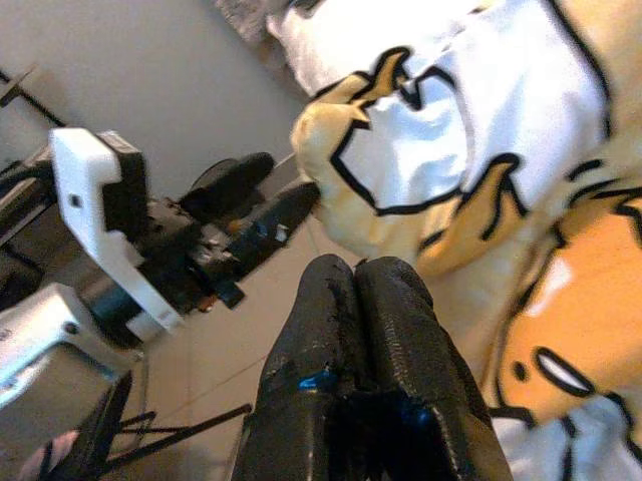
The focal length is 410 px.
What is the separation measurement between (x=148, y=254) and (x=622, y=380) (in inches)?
9.42

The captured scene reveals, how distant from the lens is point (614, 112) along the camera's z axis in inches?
7.91

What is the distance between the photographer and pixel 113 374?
0.743ft

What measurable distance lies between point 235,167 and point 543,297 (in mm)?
209

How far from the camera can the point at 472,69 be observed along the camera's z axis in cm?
22.5

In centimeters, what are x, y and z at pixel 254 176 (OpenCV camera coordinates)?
(-4.5, -4.1, 28.1)

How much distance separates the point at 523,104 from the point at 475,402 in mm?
195

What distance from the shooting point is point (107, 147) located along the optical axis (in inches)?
6.92

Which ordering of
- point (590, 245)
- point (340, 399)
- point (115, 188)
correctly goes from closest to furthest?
point (340, 399)
point (115, 188)
point (590, 245)

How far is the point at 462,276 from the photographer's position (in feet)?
0.844

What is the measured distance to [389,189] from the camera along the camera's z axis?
0.247m

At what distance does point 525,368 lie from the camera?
21.5 cm

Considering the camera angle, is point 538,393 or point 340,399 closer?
point 340,399

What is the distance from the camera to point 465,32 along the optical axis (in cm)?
22.7

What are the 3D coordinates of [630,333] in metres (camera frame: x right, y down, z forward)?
(0.151, 0.047, 0.194)

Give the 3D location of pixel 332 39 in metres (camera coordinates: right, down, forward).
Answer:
(0.025, -0.374, 0.763)

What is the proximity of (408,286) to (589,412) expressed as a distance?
19.3cm

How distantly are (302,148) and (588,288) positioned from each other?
0.176 metres

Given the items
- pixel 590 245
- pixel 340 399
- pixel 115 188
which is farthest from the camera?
pixel 590 245

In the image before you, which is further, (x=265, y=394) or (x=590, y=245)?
(x=590, y=245)

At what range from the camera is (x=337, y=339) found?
66 mm

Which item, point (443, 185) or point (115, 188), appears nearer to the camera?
point (115, 188)

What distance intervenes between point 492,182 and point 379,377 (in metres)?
0.193
